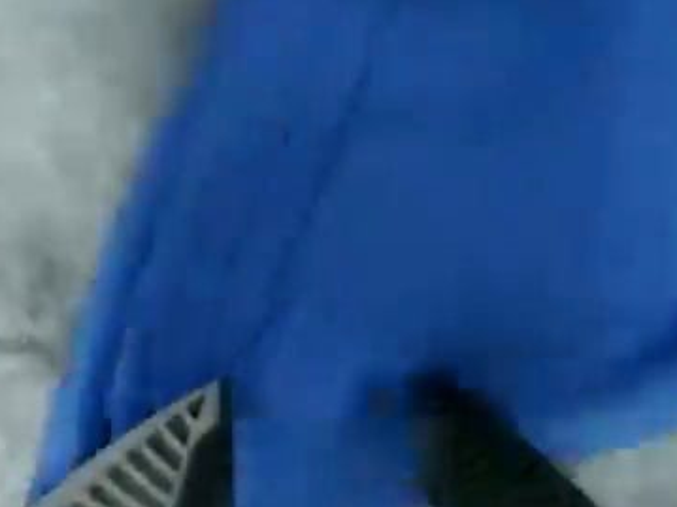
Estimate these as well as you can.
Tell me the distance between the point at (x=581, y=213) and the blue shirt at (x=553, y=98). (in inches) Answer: 0.7
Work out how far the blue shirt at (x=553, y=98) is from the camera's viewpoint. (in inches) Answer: 5.0
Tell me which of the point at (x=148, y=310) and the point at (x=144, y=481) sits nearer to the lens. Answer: point at (x=144, y=481)
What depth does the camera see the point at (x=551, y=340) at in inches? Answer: 5.5
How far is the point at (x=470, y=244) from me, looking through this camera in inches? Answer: 5.3
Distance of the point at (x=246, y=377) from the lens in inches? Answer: 5.4
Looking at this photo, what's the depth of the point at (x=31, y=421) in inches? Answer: 5.5
